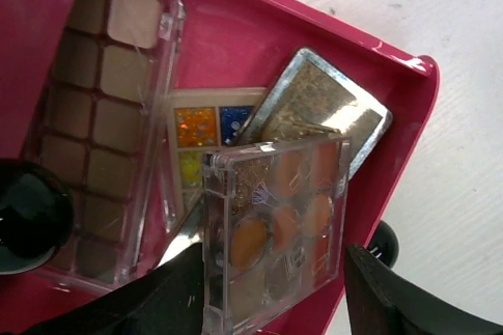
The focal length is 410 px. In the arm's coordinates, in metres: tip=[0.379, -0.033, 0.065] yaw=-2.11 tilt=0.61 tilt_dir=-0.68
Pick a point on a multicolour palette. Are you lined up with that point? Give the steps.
Multicolour palette: at (204, 116)
Where the gripper would land, going straight down: (276, 254)
Gap right in the image ~ -0.028 m
Gap up in the image ~ 0.047 m
Image right, in the arm's axes = (cos(yaw), sin(yaw)) = (cos(-2.11), sin(-2.11)) = (-0.513, -0.858)
Image up, in the arm's axes = (-sin(yaw), cos(yaw)) = (0.858, -0.513)
Move = gap right * image right + gap up * image up = -0.028 * (-0.513, -0.858) + 0.047 * (0.858, -0.513) = (0.055, 0.000) m
Target = tip + move = (0.379, -0.033) + (0.055, 0.000) = (0.434, -0.033) m
Length of the move = sqrt(0.055**2 + 0.000**2) = 0.055 m
Lined up (within 0.02 m)? 0.055 >= 0.02, so no
